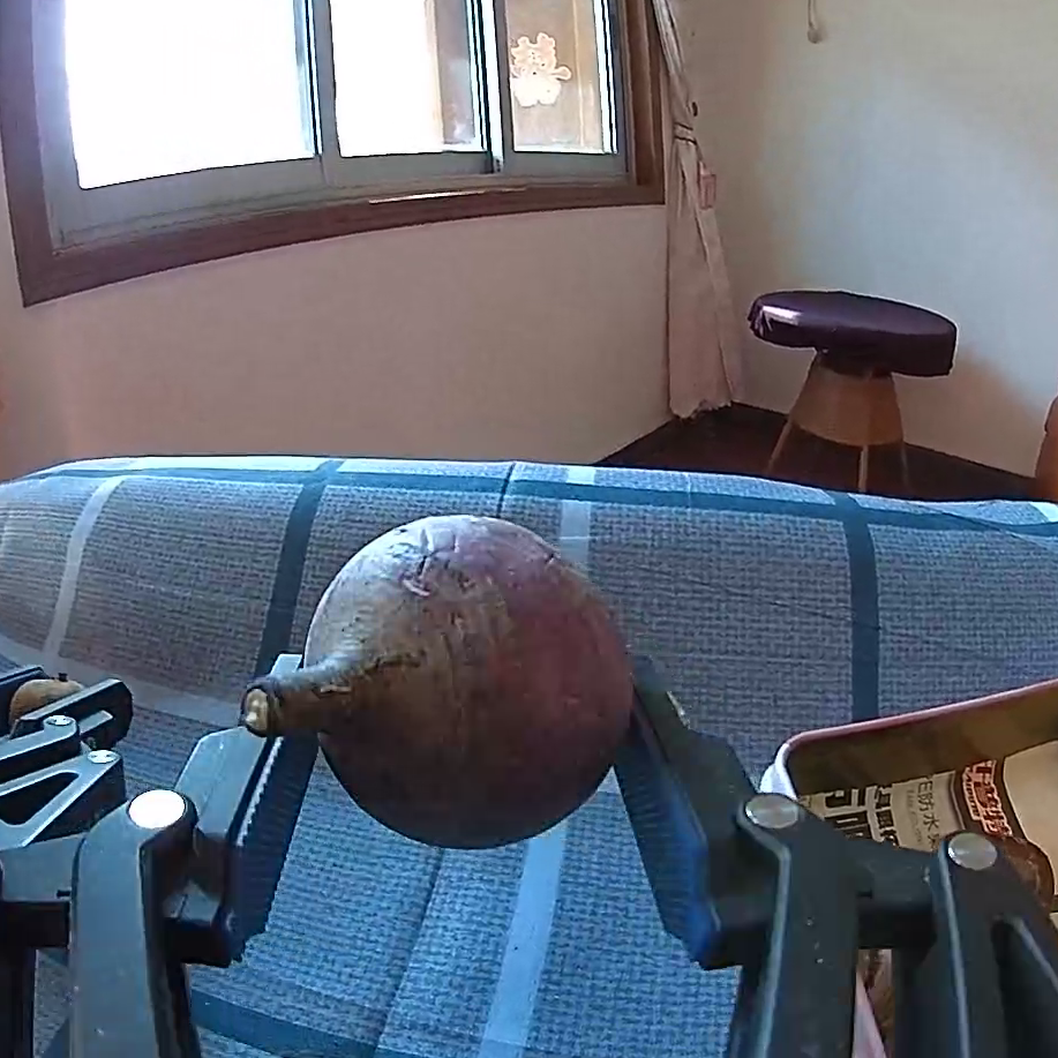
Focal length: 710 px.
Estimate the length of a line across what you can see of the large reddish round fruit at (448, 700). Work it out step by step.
Physical size ≈ 4.5 cm
Opposite edges: (369, 813), (554, 551)
Apparent size = sqrt((554 - 369)^2 + (813 - 551)^2) = 321 px
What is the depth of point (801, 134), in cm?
192.0
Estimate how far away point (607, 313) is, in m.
1.96
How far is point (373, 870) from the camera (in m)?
0.18
